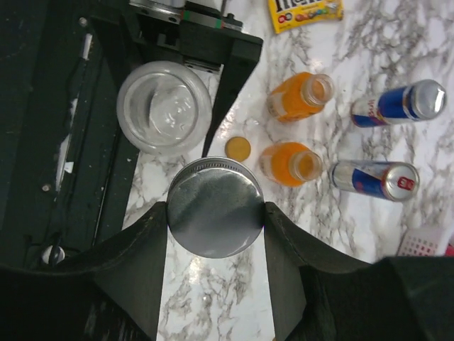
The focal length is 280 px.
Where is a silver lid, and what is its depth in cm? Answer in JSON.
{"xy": [215, 199], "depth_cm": 14.5}
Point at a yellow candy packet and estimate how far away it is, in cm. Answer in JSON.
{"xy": [289, 13], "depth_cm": 42.9}
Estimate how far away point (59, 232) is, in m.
0.40
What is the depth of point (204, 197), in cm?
14.5
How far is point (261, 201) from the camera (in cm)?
14.9
